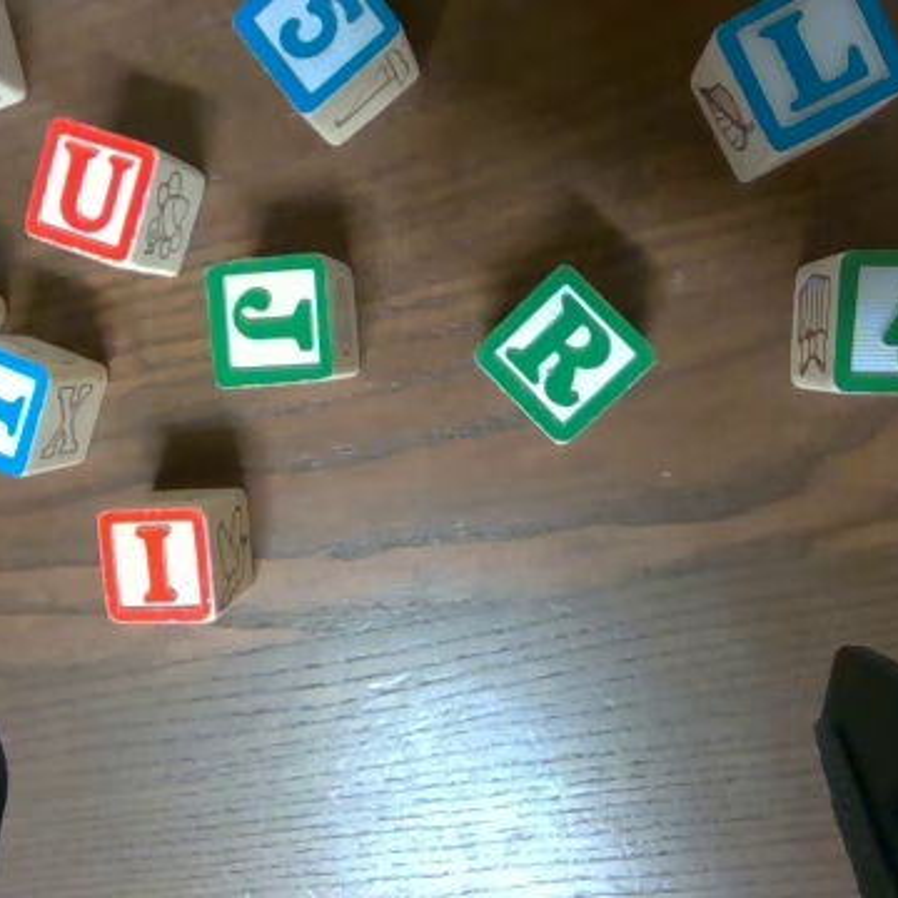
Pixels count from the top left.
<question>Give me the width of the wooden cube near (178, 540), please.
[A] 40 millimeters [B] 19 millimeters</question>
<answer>A</answer>
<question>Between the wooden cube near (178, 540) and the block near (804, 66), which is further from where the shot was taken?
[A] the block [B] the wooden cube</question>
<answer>B</answer>
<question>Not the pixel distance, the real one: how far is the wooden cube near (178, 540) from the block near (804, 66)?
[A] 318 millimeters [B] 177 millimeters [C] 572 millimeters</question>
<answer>B</answer>
